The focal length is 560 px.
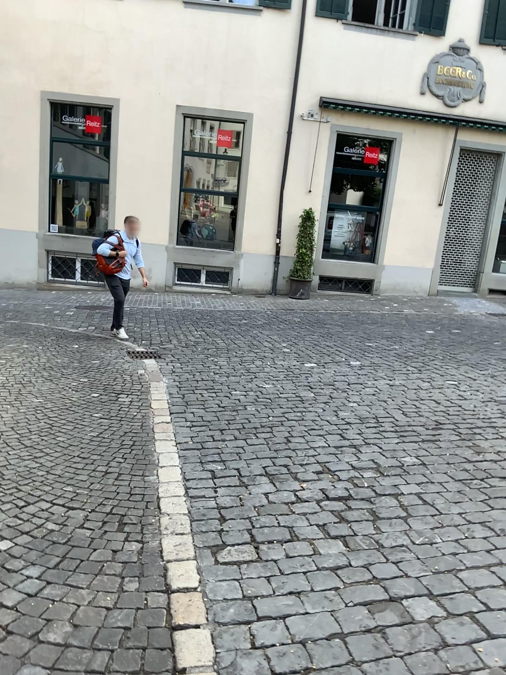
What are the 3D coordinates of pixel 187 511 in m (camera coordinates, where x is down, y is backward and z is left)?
(0.91, -2.89, 0.35)

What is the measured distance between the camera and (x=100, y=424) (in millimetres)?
4168

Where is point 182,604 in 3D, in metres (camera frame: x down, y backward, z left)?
(1.02, -2.13, 0.27)

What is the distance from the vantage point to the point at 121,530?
2.66m

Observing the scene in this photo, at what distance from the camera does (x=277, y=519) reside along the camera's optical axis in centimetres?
285

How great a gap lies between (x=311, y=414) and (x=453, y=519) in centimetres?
183

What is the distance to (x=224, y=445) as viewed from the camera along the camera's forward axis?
3.86 metres

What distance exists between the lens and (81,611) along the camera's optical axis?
205 cm

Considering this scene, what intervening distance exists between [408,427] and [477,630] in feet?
7.80

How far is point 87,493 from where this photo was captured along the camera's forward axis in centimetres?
303

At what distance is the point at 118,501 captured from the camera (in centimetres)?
297

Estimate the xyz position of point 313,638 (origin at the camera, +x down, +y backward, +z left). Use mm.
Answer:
(1059, -1965, -208)

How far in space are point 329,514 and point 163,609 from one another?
1.11m

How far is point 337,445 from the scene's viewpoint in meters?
3.93

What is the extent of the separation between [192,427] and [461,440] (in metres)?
1.98

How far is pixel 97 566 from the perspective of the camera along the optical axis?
2.34m

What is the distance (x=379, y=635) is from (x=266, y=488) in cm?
130
